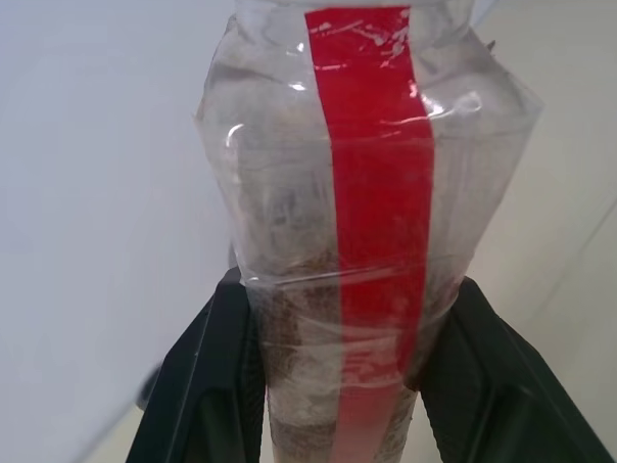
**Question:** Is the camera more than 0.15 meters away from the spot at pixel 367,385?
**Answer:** No.

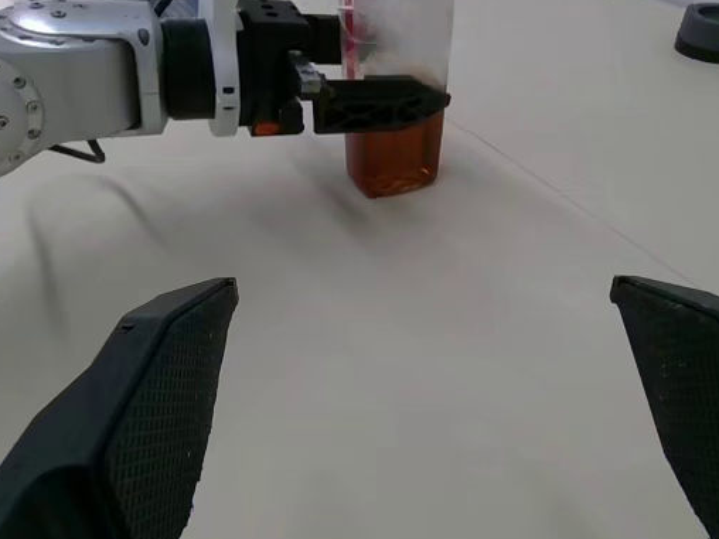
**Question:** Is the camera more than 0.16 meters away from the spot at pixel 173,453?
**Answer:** No.

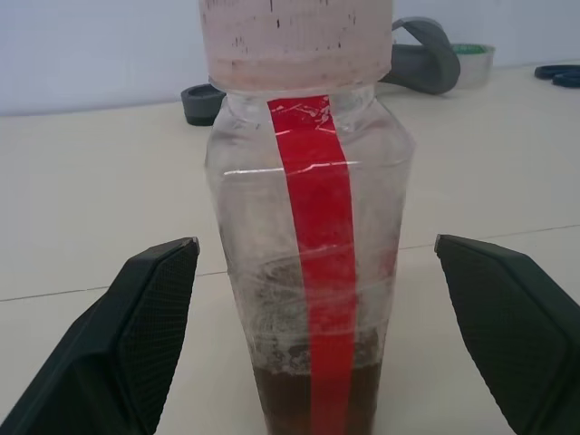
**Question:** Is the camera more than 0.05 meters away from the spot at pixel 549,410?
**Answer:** Yes.

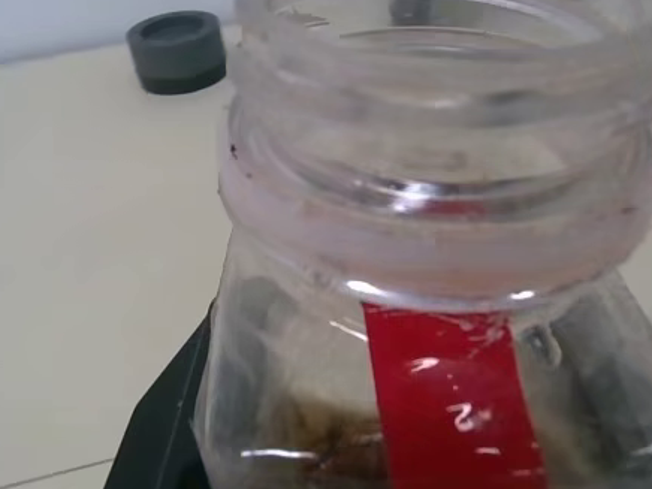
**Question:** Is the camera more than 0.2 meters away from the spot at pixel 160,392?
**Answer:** No.

